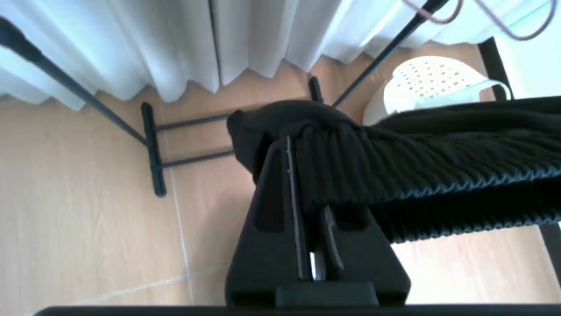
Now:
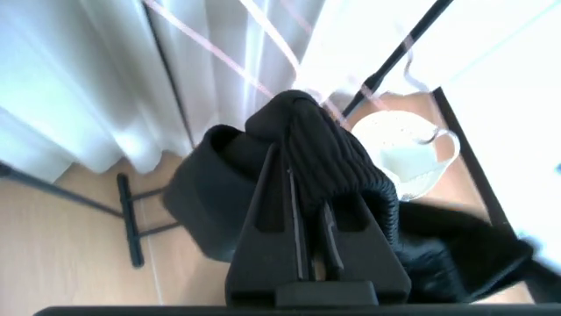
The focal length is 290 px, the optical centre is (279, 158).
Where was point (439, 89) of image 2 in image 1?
[491, 39]
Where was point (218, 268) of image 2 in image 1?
[237, 202]
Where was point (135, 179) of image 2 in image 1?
[160, 108]
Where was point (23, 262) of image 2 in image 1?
[52, 180]
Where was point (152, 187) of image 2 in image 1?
[177, 118]
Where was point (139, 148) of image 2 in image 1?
[167, 77]
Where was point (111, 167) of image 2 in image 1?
[136, 94]
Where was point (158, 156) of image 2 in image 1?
[183, 85]
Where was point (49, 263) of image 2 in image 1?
[76, 184]
